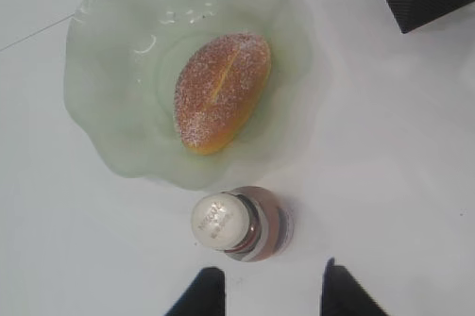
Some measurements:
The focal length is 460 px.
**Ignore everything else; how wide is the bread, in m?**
My estimate is 0.067 m.

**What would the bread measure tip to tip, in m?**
0.111 m.

